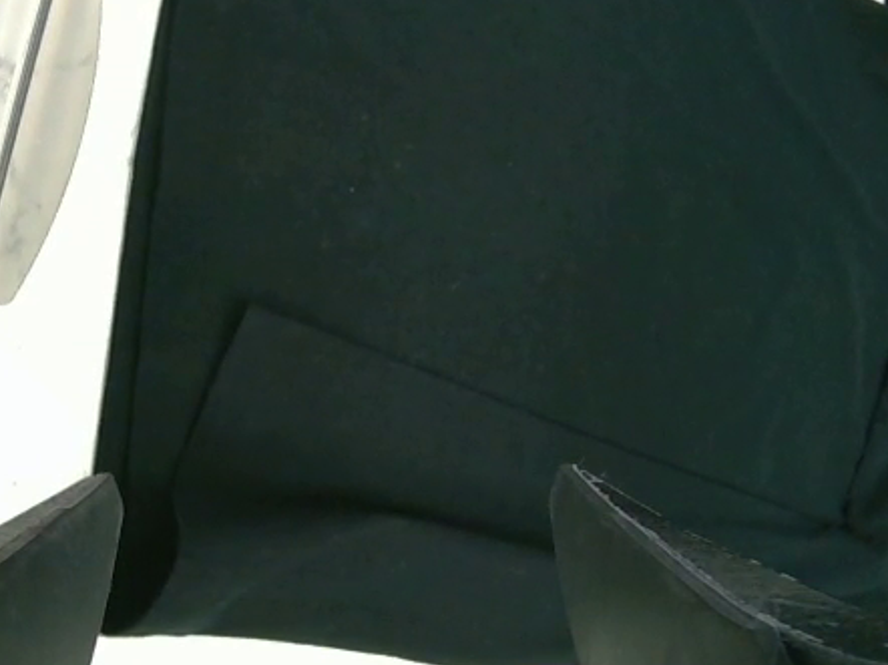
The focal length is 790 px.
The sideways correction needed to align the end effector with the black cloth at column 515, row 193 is 82 millimeters right.
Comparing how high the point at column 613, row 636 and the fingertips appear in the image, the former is lower.
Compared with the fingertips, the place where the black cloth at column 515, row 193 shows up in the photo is higher.
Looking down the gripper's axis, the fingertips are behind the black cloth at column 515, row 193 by 217 millimeters.
